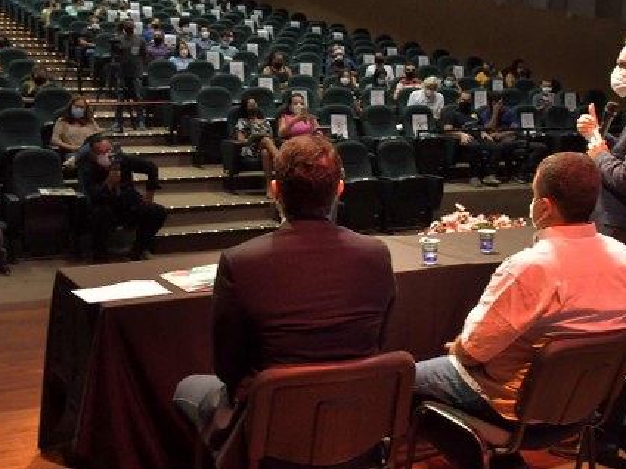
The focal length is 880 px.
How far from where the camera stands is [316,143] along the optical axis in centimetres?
237

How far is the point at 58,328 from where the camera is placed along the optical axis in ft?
11.3

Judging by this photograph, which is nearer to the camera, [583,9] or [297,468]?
[297,468]

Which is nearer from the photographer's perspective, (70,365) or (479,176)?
(70,365)

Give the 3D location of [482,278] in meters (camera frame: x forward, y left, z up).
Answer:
(3.62, -0.69, -0.18)

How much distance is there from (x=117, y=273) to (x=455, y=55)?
14.0m

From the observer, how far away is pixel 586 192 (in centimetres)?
266

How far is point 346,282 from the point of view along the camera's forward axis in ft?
7.60

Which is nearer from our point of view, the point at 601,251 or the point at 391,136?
the point at 601,251

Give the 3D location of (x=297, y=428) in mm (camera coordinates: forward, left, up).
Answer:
(2278, 40, -497)

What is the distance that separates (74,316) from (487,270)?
5.40ft

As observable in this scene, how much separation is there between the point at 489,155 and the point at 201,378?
26.1 feet

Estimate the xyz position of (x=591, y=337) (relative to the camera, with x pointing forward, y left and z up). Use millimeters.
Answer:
(2616, -813, -299)

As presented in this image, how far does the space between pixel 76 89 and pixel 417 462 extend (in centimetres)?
1108

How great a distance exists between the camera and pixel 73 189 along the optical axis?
7657mm

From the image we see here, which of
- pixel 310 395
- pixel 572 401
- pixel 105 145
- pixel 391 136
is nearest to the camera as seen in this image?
pixel 310 395

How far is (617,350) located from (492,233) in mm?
1224

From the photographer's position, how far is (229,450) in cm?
234

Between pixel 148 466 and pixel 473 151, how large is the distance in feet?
25.1

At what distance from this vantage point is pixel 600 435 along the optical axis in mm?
3599

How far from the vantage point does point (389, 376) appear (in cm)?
232

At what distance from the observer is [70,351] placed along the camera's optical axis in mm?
3321

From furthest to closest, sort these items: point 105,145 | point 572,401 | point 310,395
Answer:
point 105,145 → point 572,401 → point 310,395
